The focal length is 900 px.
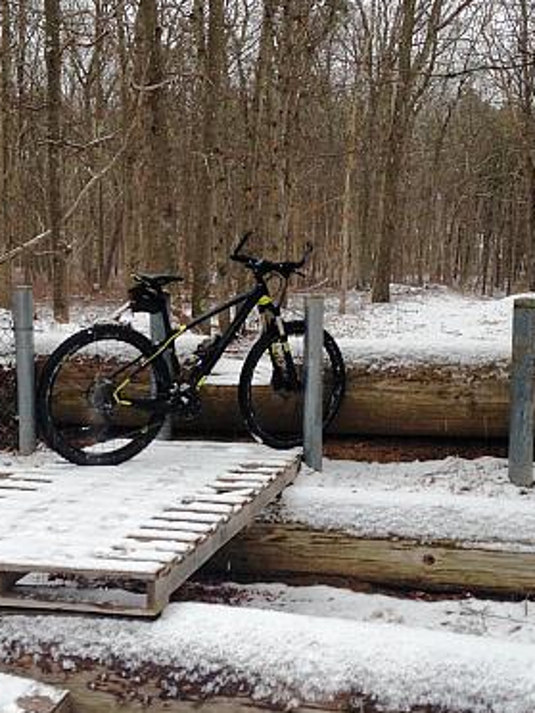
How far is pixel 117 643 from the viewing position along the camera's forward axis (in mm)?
3385

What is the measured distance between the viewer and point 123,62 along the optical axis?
67.2ft

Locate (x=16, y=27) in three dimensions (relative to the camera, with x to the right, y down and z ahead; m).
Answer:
(-6.11, -7.98, 21.74)

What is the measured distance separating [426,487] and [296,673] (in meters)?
3.54

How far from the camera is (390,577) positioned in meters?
4.92

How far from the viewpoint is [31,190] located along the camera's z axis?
30.0m

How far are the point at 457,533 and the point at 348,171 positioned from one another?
1632 centimetres

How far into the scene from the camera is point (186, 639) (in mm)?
3361

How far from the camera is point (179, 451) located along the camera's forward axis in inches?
236

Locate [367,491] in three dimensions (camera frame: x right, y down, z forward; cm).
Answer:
(57, 78, 522)

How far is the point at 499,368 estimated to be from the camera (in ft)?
22.4

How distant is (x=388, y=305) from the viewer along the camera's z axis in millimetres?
24033

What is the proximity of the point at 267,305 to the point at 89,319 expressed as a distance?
12278 millimetres

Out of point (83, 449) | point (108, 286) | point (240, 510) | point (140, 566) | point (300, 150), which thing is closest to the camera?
point (140, 566)

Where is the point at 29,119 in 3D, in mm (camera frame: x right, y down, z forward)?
(-6021, -5984, 22590)

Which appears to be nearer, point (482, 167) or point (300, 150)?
point (300, 150)

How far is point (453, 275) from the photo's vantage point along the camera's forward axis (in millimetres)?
47994

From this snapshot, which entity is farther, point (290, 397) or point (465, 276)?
point (465, 276)

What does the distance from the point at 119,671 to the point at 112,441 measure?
3020 mm

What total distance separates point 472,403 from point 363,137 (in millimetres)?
26168

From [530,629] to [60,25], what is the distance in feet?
41.9

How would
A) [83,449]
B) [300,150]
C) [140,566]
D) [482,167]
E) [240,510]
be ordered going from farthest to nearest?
[482,167]
[300,150]
[83,449]
[240,510]
[140,566]

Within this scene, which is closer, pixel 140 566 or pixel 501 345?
pixel 140 566
